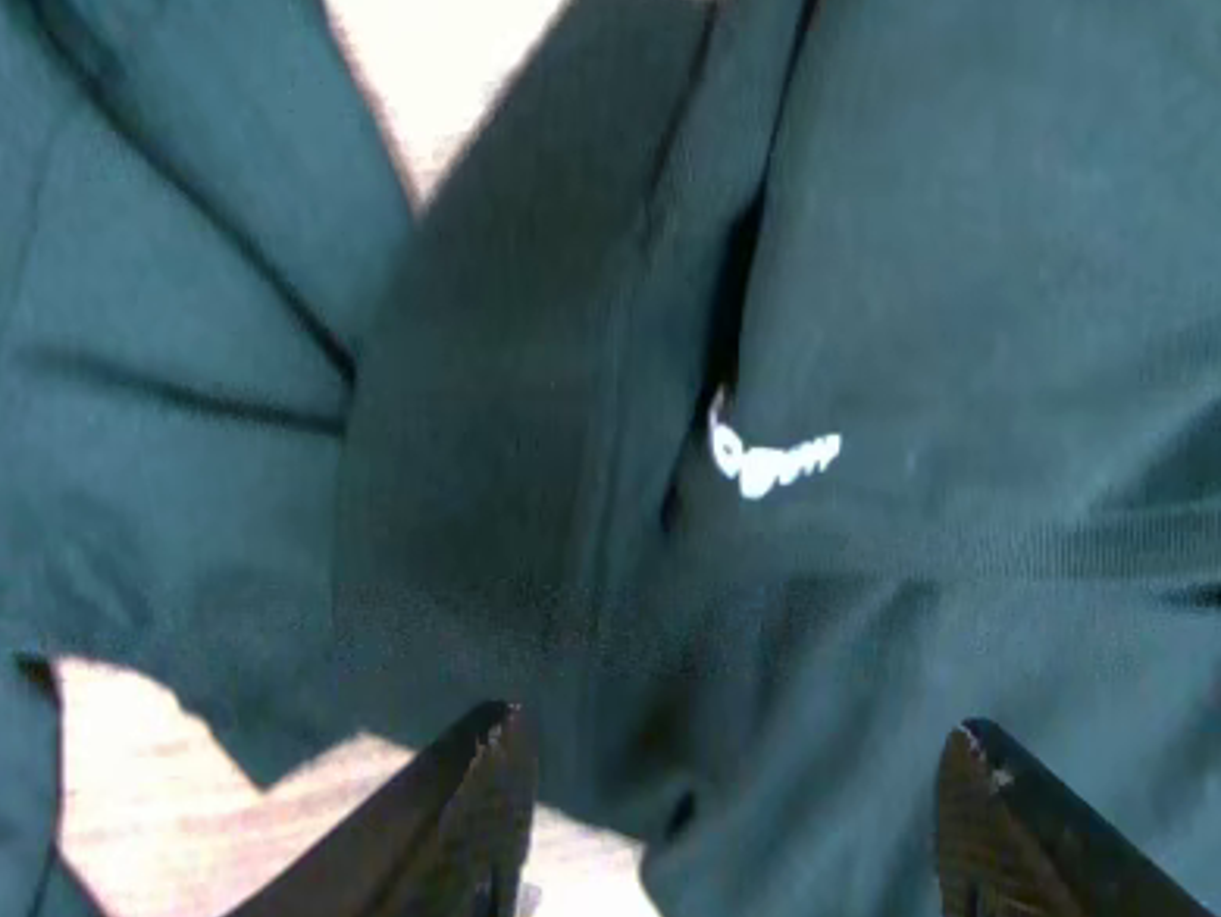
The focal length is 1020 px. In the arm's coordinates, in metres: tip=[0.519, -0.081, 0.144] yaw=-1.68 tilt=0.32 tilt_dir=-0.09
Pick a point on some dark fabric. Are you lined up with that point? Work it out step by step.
Dark fabric: pixel (73, 204)
Going straight down, the gripper lands at: (741, 474)
Error right in the image ~ -0.143 m
Error up in the image ~ 0.056 m
Image right, in the arm's axes = (cos(yaw), sin(yaw)) = (cos(-1.68), sin(-1.68)) = (-0.109, -0.994)
Image up, in the arm's axes = (-sin(yaw), cos(yaw)) = (0.994, -0.109)
Move = error right * image right + error up * image up = -0.143 * (-0.109, -0.994) + 0.056 * (0.994, -0.109) = (0.071, 0.136) m
Target = tip + move = (0.519, -0.081) + (0.071, 0.136) = (0.590, 0.055) m
Length of the move = sqrt(0.071**2 + 0.136**2) = 0.153 m
Lined up (within 0.02 m)? 0.153 >= 0.02, so no
